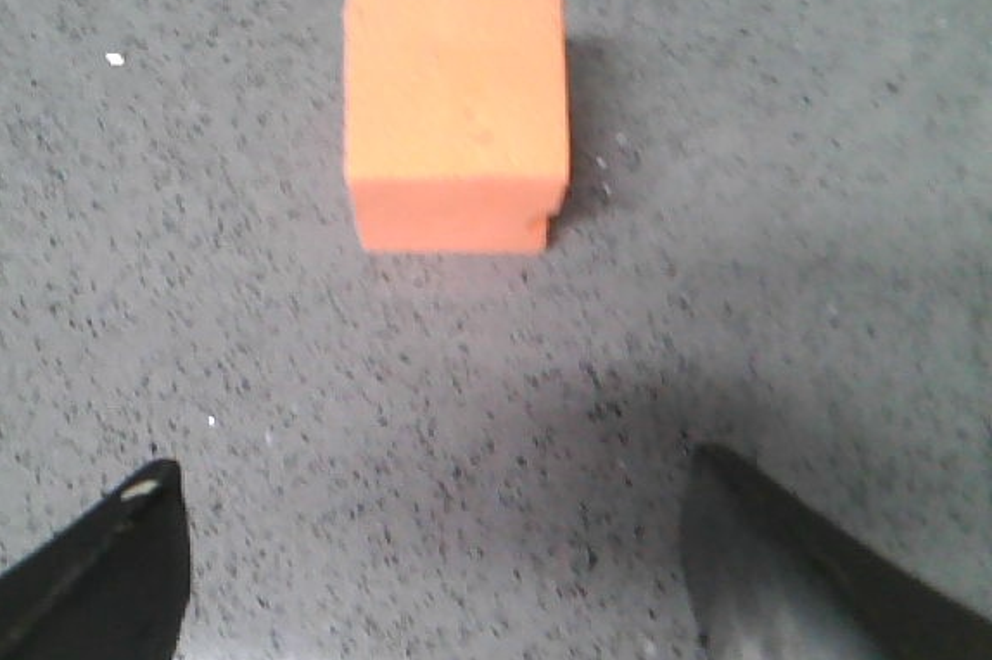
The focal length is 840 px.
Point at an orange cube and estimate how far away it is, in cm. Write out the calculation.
Position in the image: (457, 139)
Opposite edges: (346, 114), (565, 114)
Size in the image = 565 - 346 = 219 px
Physical size: about 5.6 cm
Distance from the camera = focal length * physical size / size in the image = 840 * 5.6 / 219 = 21.5 cm
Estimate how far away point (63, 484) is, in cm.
24.9
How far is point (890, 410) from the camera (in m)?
0.252
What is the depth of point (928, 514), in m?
0.243
